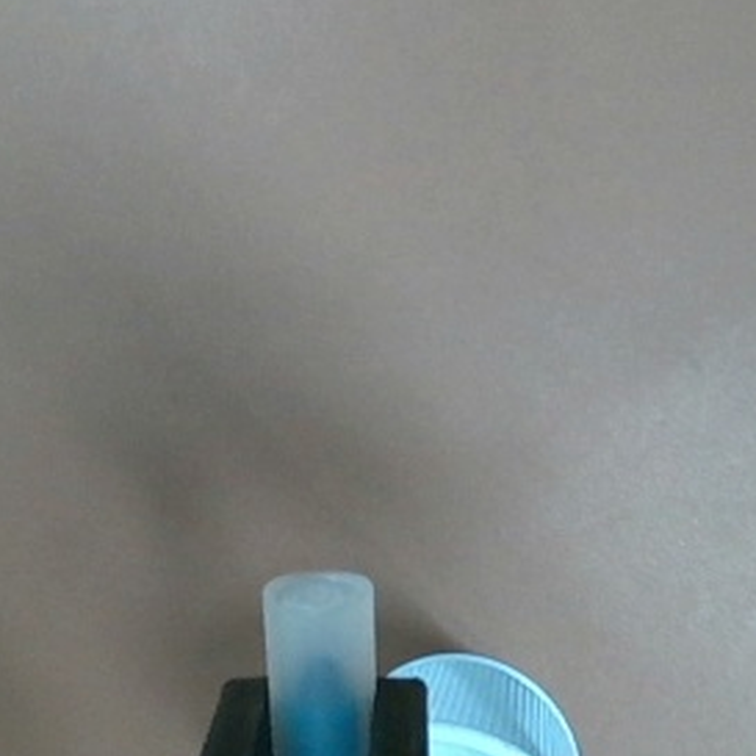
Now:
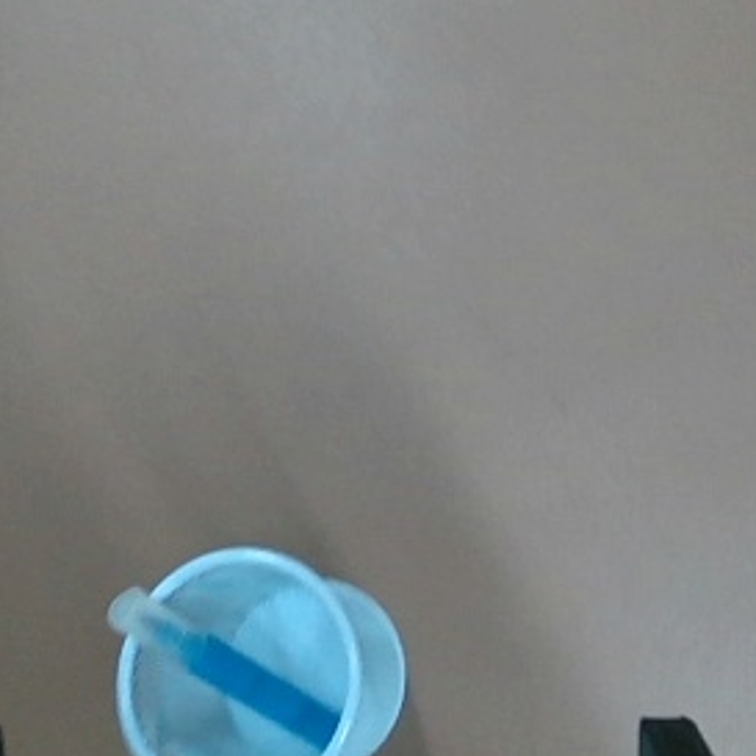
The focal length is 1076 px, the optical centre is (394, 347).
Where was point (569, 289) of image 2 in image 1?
[663, 201]
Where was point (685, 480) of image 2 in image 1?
out of view
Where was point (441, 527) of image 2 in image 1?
[575, 554]
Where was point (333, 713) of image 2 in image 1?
out of view
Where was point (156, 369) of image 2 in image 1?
[134, 427]
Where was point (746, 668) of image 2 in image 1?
out of view
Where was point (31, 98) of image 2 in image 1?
out of view
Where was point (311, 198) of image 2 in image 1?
[279, 144]
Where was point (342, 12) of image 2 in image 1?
out of view
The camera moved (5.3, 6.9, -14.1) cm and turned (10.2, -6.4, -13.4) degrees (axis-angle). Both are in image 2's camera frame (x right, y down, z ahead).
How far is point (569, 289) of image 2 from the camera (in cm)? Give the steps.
Same point in image 1: (663, 201)
Lens distortion: small
Corrected for the turn = (663, 201) rotated by (-10.2, 6.4, 13.4) degrees = (798, 473)
Shift in x = 798 − 569 = 229 px
Pixels from centre = 798 − 394 = 404 px
Depth = (focal length × move right − pixels from centre × move ahead) ÷ shift = (1076 × 5.3 − 404 × (-14.1)) ÷ 229 = (5702.8 − (-5696.4)) ÷ 229 = 11399.2 ÷ 229 = 49.8 cm
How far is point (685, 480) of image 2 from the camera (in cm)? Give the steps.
Same point in image 1: out of view, so can't triangulate
Depth by eye ≈ 46.0 cm
